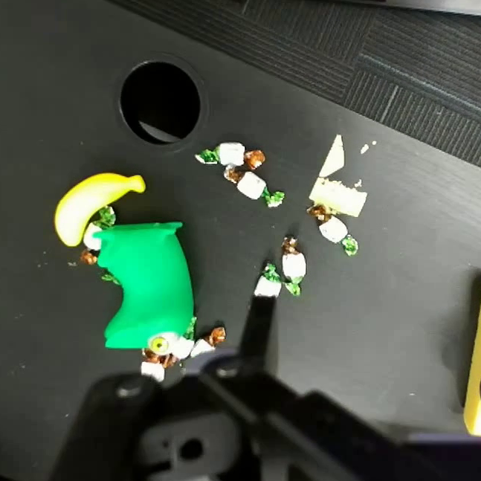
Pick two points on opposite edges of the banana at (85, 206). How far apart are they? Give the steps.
True size ≈ 8.4 cm
Edge pixels: (56, 231), (124, 176)
Size in pixels = √((124 − 56)² + (231 − 176)²) = 87 px
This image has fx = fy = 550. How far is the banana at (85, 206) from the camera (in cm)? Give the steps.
Depth = focal length × true size / size in pixels = 550 × 8.4 / 87 = 53.1 cm
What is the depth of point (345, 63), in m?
1.214
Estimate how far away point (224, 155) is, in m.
0.498
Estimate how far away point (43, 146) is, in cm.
50.5
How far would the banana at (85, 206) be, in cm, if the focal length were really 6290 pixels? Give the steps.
Depth = focal length × true size / size in pixels = 6290 × 8.4 / 87 = 607.3 cm
